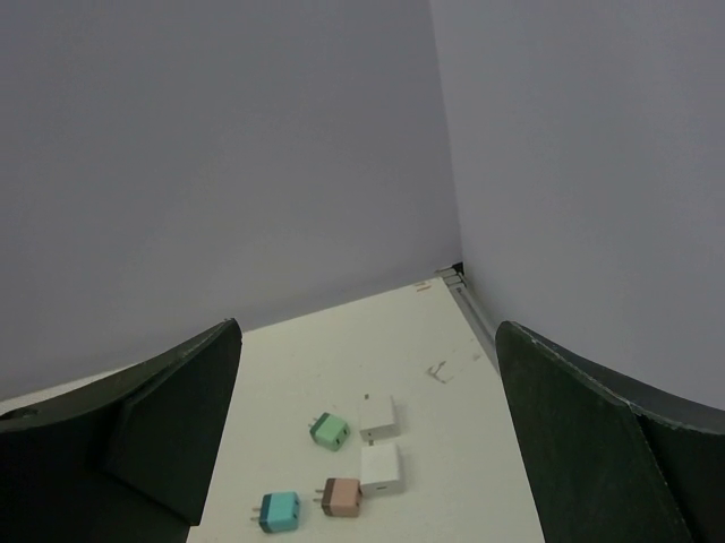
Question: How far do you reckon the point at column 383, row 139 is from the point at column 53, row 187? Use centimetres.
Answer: They're about 58.0 cm apart.

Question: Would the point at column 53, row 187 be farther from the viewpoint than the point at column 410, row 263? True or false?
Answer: false

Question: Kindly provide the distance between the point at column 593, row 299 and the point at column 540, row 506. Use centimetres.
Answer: Just about 43.8 cm.

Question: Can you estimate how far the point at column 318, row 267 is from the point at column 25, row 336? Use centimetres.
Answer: About 61.3 cm apart.

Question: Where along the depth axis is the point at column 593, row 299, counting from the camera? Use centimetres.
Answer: About 49.7 cm.

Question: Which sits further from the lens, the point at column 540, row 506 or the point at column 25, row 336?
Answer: My answer is the point at column 25, row 336.

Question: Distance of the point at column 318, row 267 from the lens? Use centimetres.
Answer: It's 93.4 cm away.

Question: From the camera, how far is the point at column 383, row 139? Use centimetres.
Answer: 81.9 cm.

